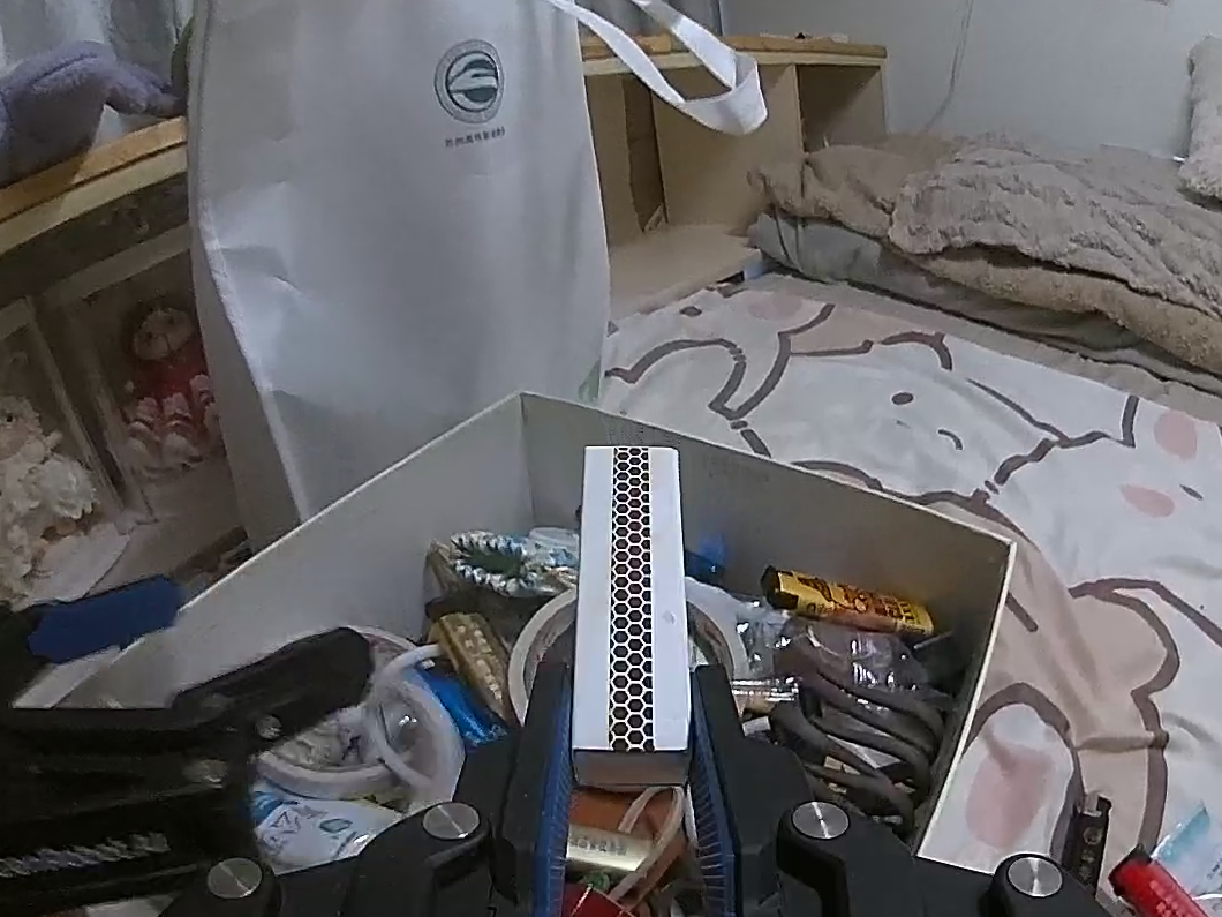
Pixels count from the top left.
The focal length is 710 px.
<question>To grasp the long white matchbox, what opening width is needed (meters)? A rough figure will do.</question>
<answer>0.02 m.</answer>
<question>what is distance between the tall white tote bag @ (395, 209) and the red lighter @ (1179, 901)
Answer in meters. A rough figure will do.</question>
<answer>0.48 m.</answer>
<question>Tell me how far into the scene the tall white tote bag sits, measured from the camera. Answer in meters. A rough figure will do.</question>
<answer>0.31 m.</answer>
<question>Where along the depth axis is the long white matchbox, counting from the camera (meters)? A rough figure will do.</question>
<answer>0.12 m.</answer>
